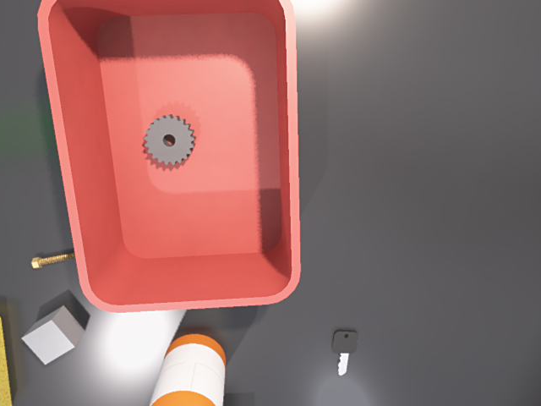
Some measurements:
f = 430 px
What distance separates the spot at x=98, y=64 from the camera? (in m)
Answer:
roughly 0.309 m
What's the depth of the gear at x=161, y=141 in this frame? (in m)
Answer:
roughly 0.315 m
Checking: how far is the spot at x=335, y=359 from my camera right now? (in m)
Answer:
roughly 0.390 m
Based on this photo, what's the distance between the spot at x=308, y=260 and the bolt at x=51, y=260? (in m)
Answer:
roughly 0.209 m
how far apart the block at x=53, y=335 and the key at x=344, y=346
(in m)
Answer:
roughly 0.244 m
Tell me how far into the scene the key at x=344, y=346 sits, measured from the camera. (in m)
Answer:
roughly 0.384 m
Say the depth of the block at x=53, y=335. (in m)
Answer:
roughly 0.343 m
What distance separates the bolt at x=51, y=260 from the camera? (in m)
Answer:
roughly 0.345 m
